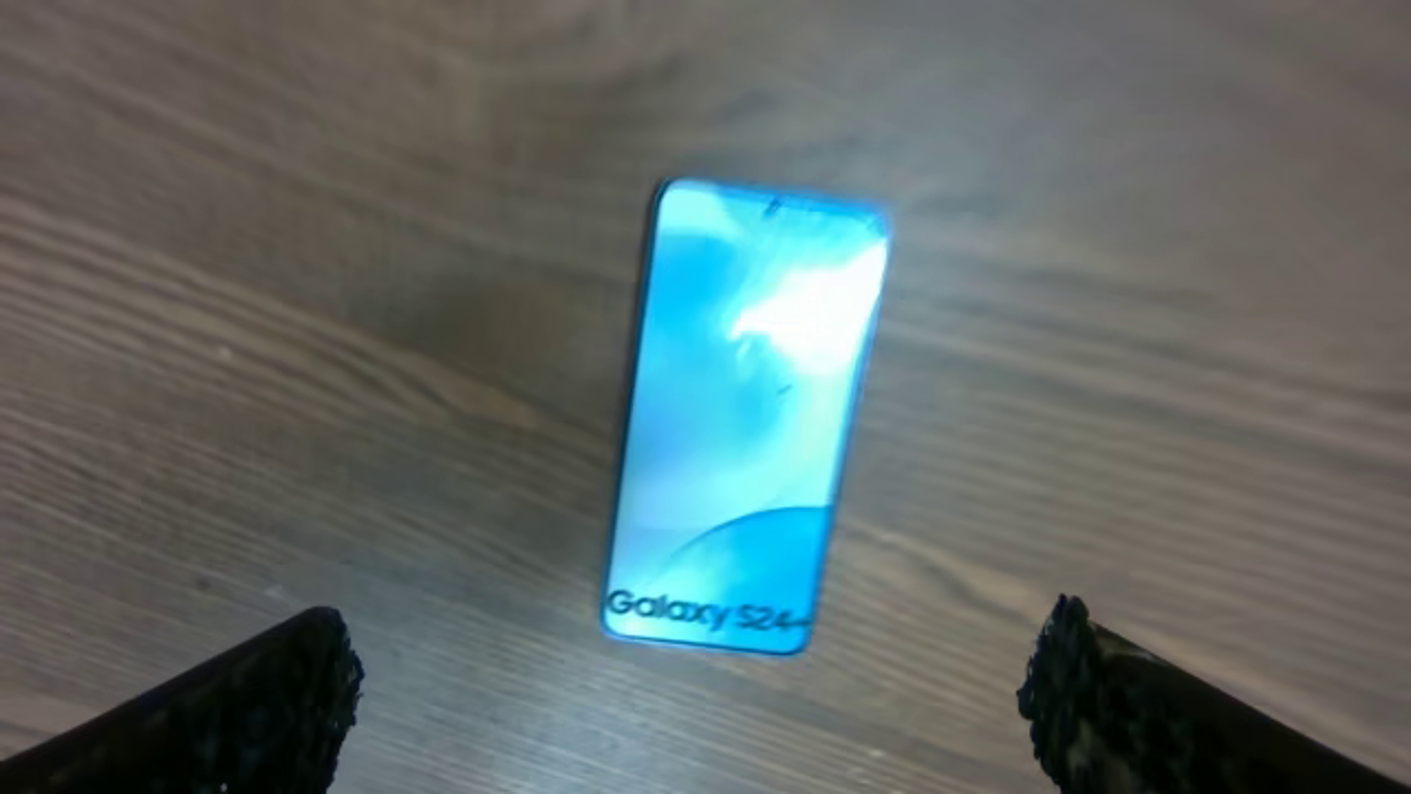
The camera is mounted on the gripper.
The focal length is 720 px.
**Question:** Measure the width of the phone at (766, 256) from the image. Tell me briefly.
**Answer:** 7 cm or so.

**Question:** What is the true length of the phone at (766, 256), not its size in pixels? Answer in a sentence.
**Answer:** It's about 16 cm long.

